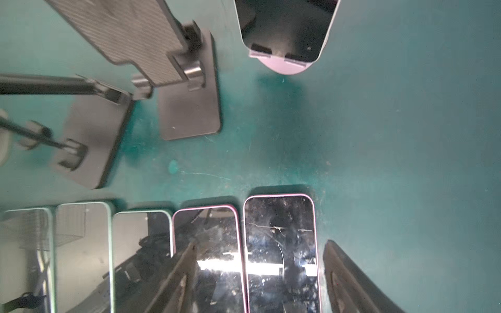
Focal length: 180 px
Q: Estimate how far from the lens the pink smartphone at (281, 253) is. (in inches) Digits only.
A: 7.1
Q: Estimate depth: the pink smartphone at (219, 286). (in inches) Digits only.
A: 7.2
